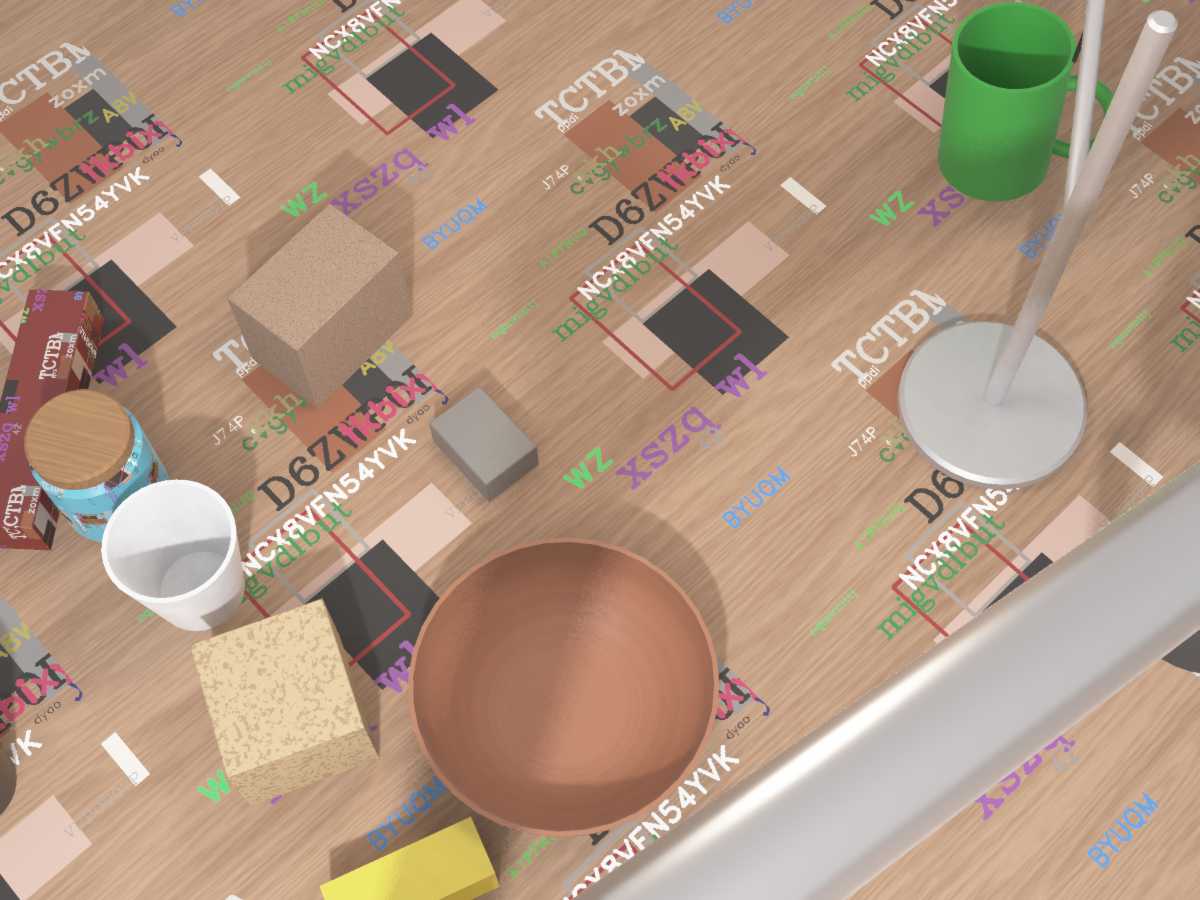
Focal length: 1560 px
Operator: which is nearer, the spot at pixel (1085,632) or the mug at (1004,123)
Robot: spot at pixel (1085,632)
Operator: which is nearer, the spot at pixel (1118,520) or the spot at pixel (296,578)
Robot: spot at pixel (1118,520)
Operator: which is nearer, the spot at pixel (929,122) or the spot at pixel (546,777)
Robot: spot at pixel (546,777)
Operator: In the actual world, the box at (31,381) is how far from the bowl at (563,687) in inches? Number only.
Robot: 17
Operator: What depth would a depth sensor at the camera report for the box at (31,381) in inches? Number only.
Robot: 42
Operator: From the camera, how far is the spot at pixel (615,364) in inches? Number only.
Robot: 44
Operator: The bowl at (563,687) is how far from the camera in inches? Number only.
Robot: 40
